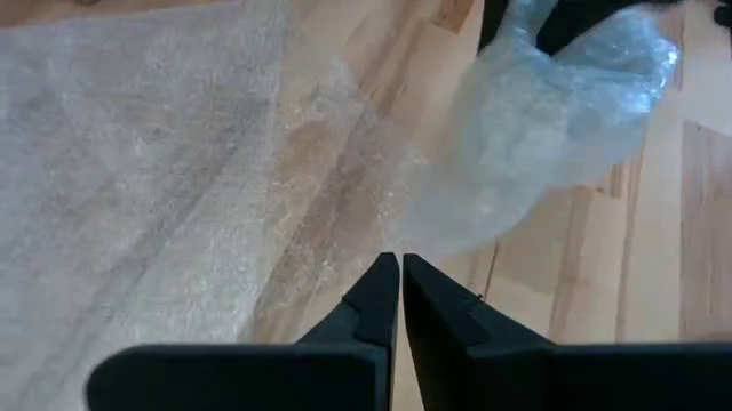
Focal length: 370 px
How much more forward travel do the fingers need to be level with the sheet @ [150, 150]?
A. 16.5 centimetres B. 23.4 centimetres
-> A
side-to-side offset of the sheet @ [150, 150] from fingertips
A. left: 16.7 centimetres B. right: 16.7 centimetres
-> A
